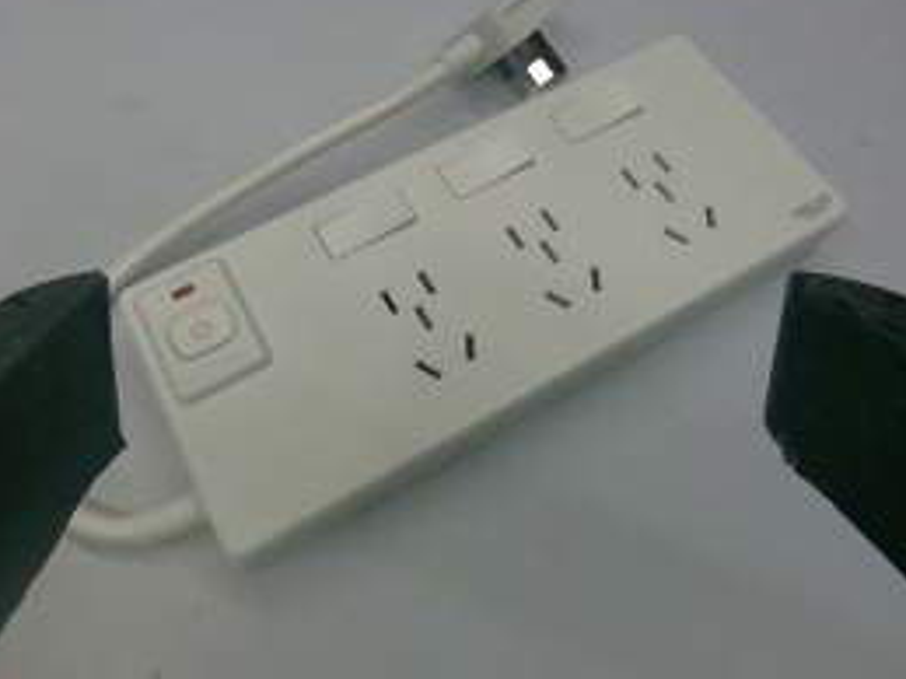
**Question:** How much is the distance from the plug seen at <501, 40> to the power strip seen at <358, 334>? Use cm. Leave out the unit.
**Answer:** 11.6

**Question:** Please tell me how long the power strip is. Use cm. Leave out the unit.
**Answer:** 20.9

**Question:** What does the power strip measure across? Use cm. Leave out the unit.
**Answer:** 8.5

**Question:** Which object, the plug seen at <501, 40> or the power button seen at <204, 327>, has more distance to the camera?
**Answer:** plug

